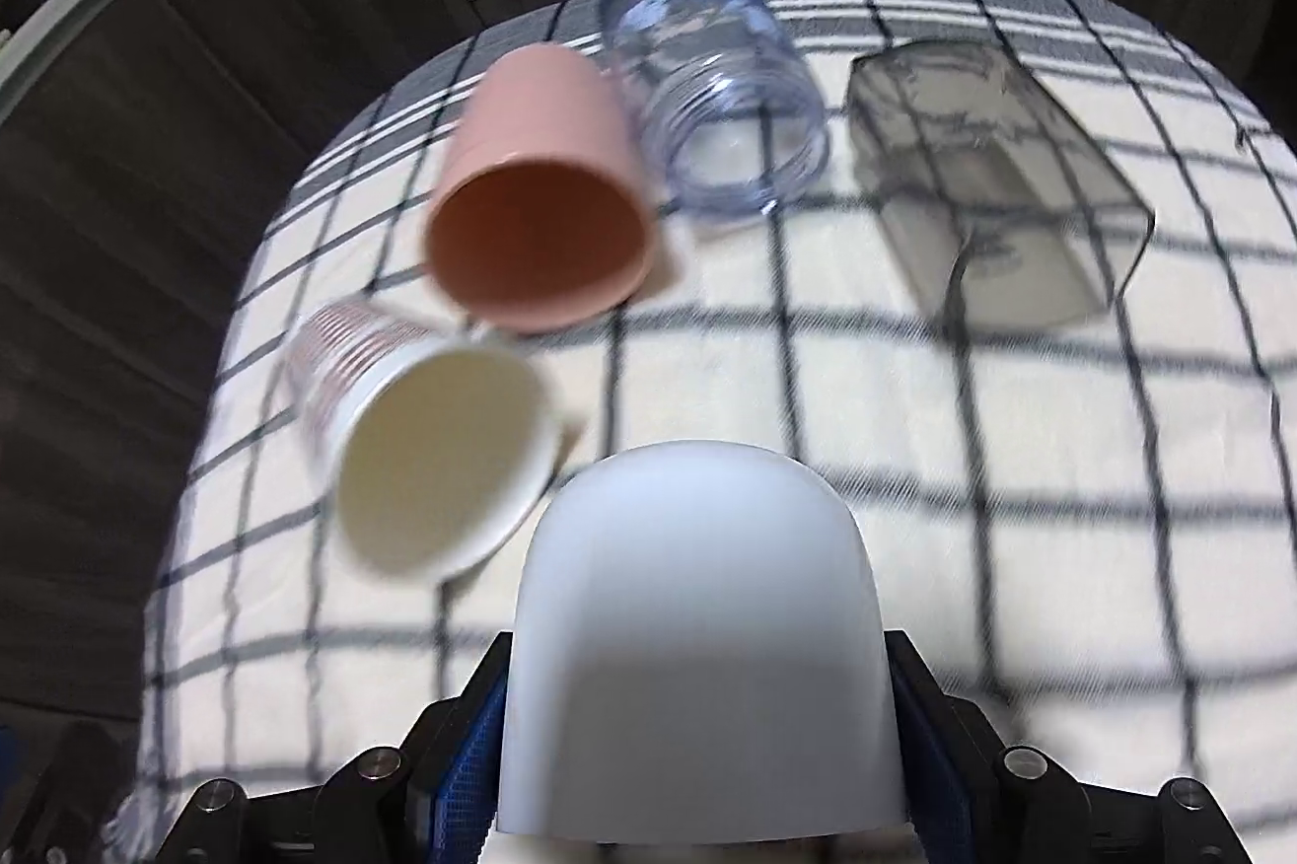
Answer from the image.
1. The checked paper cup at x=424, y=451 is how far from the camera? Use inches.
Looks like 6.1 inches.
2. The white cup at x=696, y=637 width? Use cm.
I'd estimate 5.8 centimeters.
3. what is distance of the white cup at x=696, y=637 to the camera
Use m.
Approximately 0.079 meters.
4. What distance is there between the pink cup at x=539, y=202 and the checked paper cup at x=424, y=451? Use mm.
About 98 millimeters apart.
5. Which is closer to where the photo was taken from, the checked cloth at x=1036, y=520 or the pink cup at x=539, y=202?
The checked cloth sits closer.
